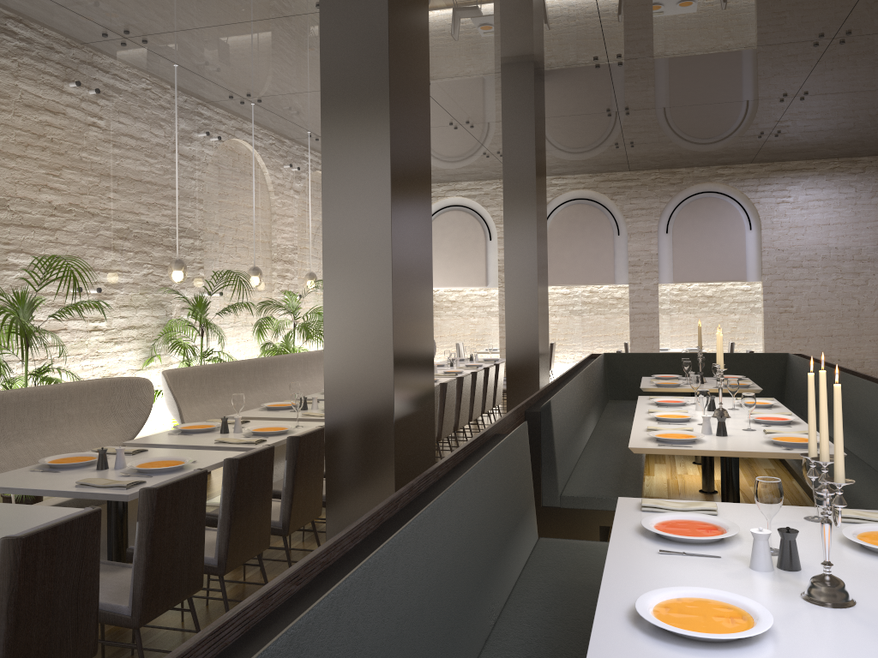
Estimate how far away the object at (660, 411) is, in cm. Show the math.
Endpoints: (647, 412), (687, 410)
Real size ≈ 29.4 cm
Apparent size = √((687 − 647)² + (412 − 410)²) = 40 px
Focal length ≈ 760 px
Depth = focal length × real size / apparent size = 760 × 29.4 / 40 = 558.6 cm
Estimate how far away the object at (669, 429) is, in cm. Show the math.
Endpoints: (646, 428), (693, 429)
Real size ≈ 29.4 cm
Apparent size = √((693 − 646)² + (429 − 428)²) = 47 px
Depth = focal length × real size / apparent size = 760 × 29.4 / 47 = 475.4 cm
